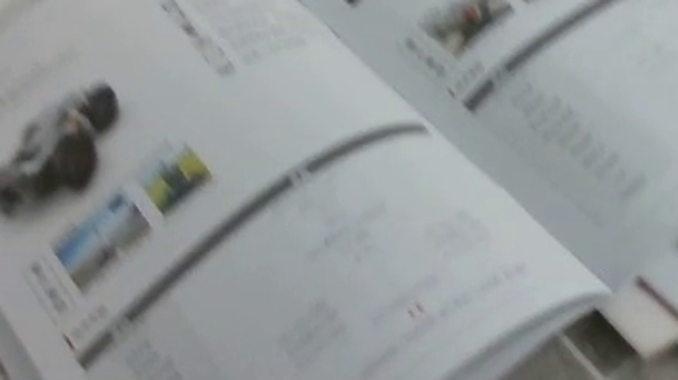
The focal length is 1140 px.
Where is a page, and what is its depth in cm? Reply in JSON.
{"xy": [239, 258], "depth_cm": 45.6}
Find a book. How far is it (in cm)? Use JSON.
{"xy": [256, 195], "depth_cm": 47.3}
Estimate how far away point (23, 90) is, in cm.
53.8
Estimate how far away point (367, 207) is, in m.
0.461
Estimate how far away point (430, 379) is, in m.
0.407
